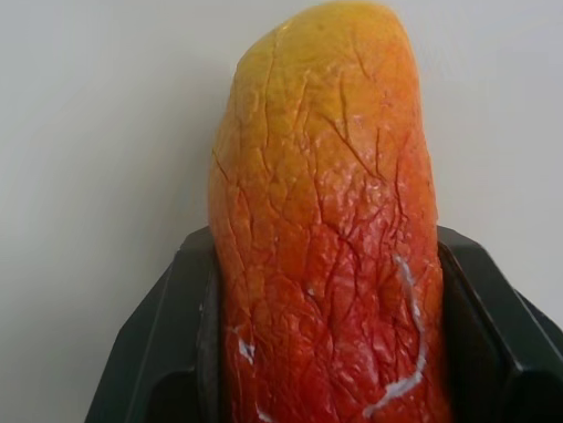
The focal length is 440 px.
Q1. what depth is the oblong red-orange mango at [326, 256] at
A1. 0.064 metres.

Q2. how far the point at [426, 311] from the oblong red-orange mango at [326, 256]
A2. 0.017 metres.

Q3. What's the camera's distance to the point at [289, 229]?
A3. 0.065 metres.

Q4. Find the distance between the point at [288, 181] and the camera.
A4. 0.067 metres.

